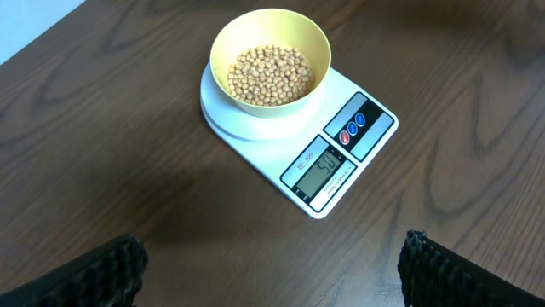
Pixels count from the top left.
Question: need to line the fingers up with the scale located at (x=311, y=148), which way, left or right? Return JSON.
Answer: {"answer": "right"}

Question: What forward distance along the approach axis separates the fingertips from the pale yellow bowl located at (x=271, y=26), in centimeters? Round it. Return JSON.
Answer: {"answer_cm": 26}

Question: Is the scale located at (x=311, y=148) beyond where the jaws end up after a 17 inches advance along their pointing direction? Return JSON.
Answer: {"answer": false}

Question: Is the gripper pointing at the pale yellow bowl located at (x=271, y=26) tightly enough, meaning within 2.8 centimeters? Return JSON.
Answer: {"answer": false}

